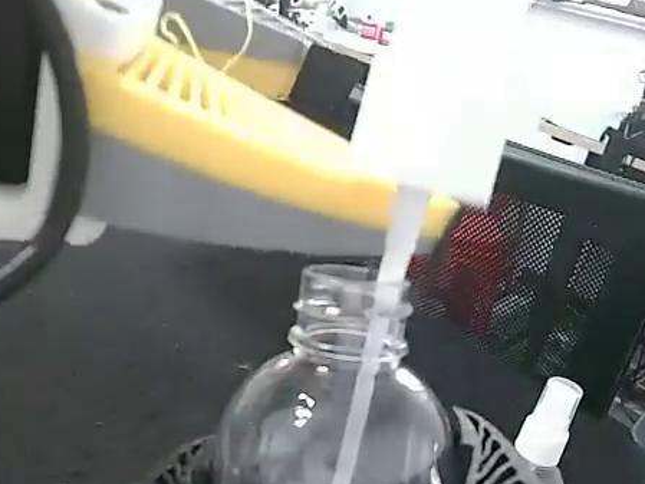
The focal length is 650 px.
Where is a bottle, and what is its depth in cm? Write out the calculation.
Location: (543, 437)
Endpoints: (521, 431), (566, 440)
Span in pixels = sqrt((566 - 521)^2 + (440 - 431)^2) = 46 px
Actual span ≈ 2.3 cm
Depth = focal length * actual span / span in pixels = 650 * 2.3 / 46 = 32.5 cm
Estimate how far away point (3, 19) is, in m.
0.095
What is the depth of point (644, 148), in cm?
140.8
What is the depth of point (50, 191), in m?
0.108
